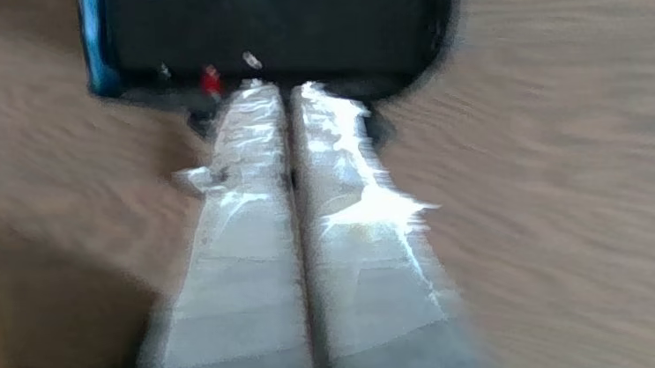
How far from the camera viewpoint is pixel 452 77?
1.849 ft

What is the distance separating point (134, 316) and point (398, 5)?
52.4 centimetres

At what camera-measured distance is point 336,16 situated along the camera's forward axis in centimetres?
42.5

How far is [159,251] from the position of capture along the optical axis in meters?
0.685

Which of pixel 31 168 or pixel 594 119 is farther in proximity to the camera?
pixel 31 168

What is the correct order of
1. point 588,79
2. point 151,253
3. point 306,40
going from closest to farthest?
point 306,40, point 588,79, point 151,253

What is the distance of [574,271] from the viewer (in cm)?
59.3

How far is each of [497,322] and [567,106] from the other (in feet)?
0.749

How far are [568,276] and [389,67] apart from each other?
0.305m

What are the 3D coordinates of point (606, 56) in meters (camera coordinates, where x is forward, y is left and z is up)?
(0.534, -0.242, 0.113)

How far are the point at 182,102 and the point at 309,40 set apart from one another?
11.5 centimetres

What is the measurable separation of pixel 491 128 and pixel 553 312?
19.4cm

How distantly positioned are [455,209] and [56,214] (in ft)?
1.607

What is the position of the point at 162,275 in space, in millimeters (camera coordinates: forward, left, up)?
(693, 206, -115)

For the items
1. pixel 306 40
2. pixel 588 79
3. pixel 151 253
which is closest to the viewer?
pixel 306 40

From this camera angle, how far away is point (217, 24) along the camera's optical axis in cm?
44.4

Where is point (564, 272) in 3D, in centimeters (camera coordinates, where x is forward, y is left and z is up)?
(59.5, -22.4, -8.4)

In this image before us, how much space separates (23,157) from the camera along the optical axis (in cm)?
69.1

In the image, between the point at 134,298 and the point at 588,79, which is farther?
the point at 134,298

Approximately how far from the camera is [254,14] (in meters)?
0.437

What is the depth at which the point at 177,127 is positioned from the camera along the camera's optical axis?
2.083ft

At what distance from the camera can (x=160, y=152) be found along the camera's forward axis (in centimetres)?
64.8

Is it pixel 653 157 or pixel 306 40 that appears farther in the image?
pixel 653 157
